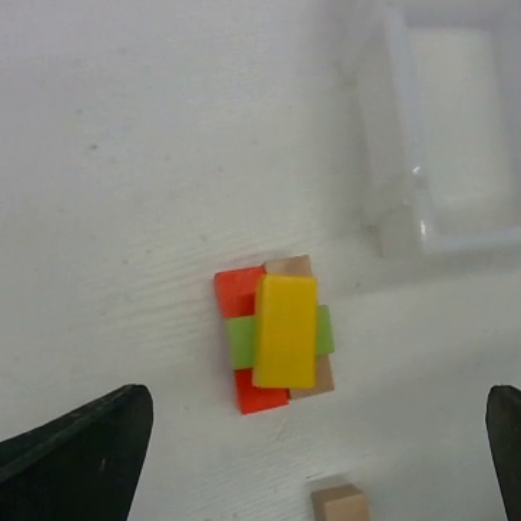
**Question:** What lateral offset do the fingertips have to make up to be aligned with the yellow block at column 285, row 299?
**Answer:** left 0.020 meters

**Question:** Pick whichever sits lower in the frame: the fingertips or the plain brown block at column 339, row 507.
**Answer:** the plain brown block at column 339, row 507

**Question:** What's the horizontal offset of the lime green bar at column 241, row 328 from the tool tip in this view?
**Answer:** left 0.043 meters

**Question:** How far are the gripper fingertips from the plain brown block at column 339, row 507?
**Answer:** about 0.181 meters

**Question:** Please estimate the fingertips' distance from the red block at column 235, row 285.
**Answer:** about 0.167 meters

